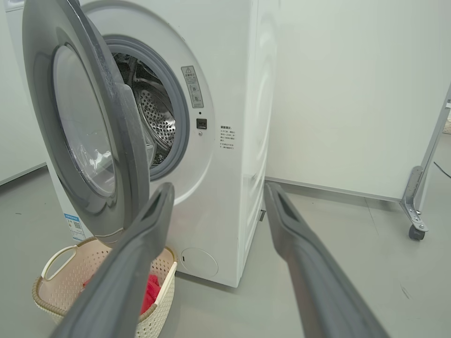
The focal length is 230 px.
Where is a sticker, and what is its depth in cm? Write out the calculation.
Location: (188, 69)
Endpoints: (187, 66), (199, 107)
Apparent size = √((199 - 187)² + (107 - 66)²) = 43 px
True size ≈ 7.6 cm
Distance = focal length × true size / apparent size = 230 × 7.6 / 43 = 40.7 cm
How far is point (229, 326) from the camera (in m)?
0.530
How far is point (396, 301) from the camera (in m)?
0.573
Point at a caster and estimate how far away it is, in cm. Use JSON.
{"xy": [415, 234], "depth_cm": 76.4}
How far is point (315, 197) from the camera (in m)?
1.055
